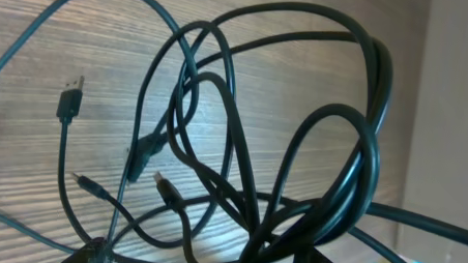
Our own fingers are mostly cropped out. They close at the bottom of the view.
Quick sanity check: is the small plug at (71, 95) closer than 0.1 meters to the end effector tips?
nope
